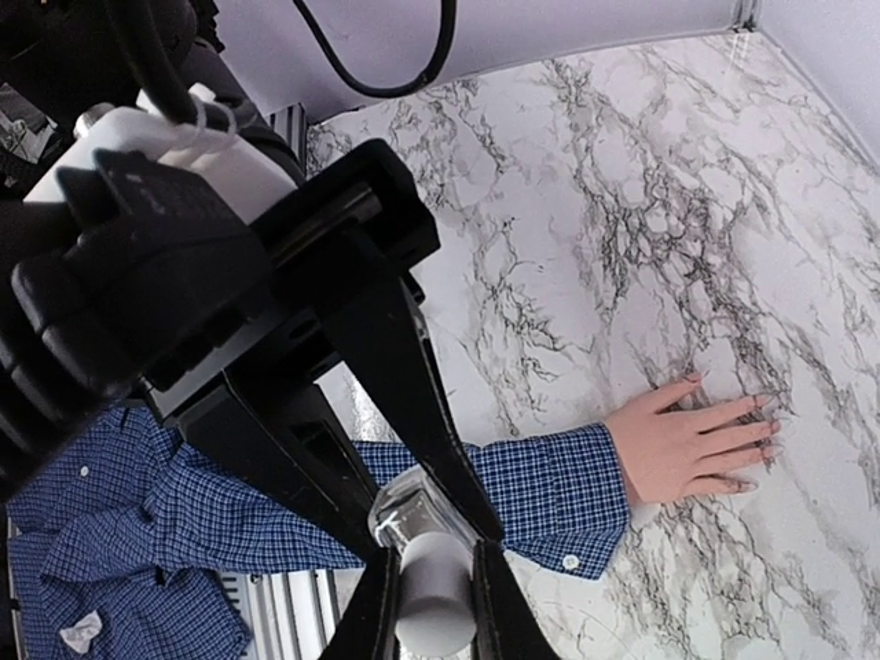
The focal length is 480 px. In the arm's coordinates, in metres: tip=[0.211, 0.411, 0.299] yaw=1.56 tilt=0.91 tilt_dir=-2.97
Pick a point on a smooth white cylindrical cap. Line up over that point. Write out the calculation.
Smooth white cylindrical cap: at (435, 622)
Spot straight below the gripper: (433, 566)
Gap right in the picture ≈ 0.003 m
Gap up in the picture ≈ -0.010 m
Picture right, in the arm's axes = (cos(yaw), sin(yaw)) = (cos(1.56), sin(1.56)) = (0.011, 1.000)
Picture up, in the arm's axes = (-sin(yaw), cos(yaw)) = (-1.000, 0.011)
Move = gap right × picture right + gap up × picture up = 0.003 × (0.011, 1.000) + (-0.010) × (-1.000, 0.011) = (0.010, 0.003) m
Target = tip + move = (0.211, 0.411) + (0.010, 0.003) = (0.221, 0.414) m
Distance to move = √(0.010² + 0.003²) = 0.010 m
Already lined up (within 0.02 m)? 0.010 < 0.02, so yes
